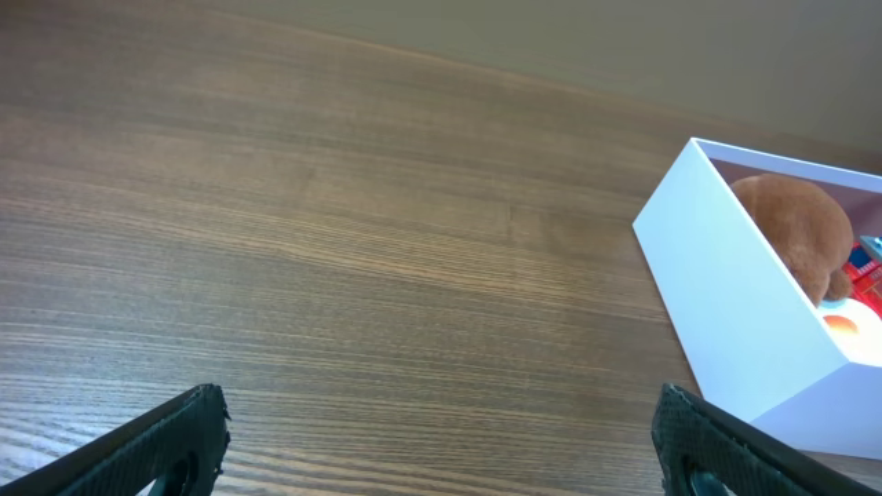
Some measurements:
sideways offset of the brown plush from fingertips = Right by 9.5 inches
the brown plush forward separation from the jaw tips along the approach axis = 8.0 inches
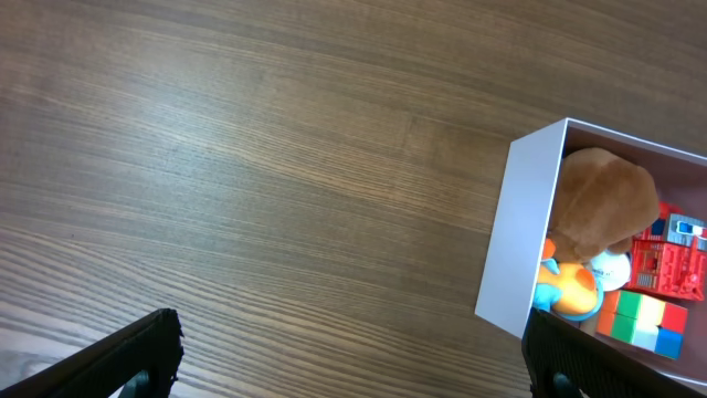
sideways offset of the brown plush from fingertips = Right by 8.6 inches
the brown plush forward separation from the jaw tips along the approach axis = 8.1 inches
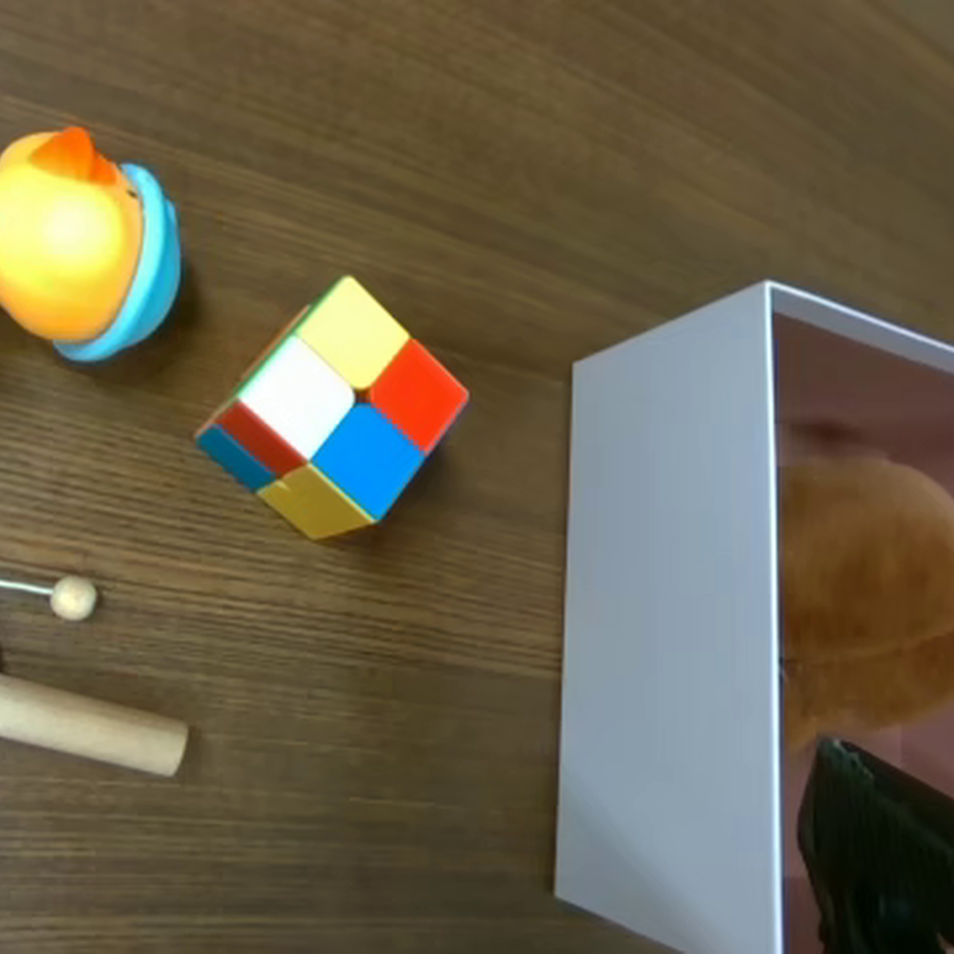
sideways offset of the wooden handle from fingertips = Left by 3.8 inches
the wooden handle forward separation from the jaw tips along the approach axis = 3.8 inches
